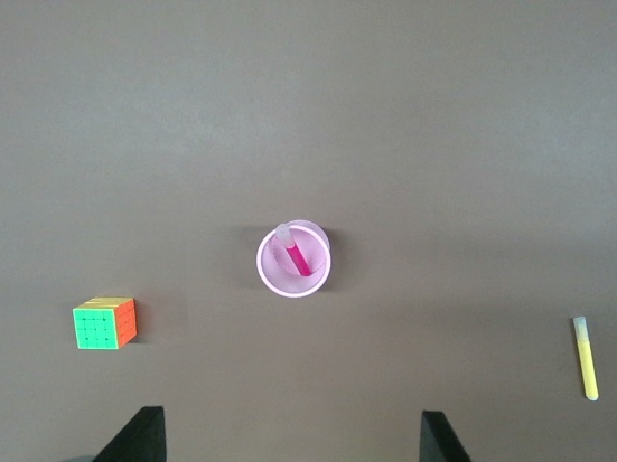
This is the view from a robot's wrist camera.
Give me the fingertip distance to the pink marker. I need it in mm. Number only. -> 362
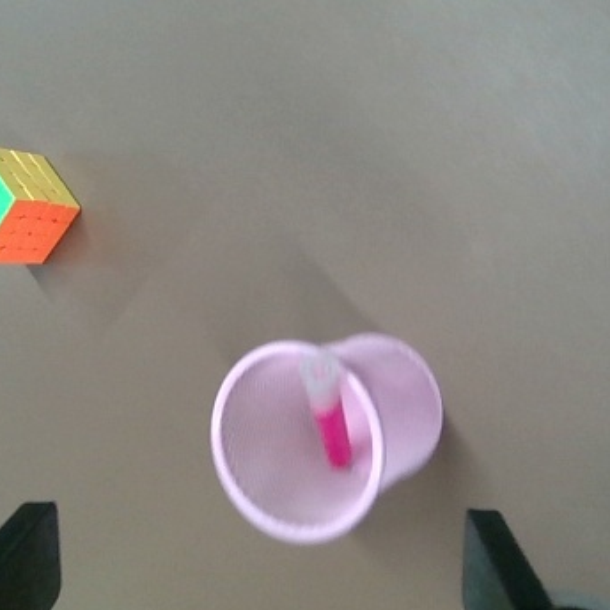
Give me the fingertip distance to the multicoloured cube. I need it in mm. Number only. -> 367
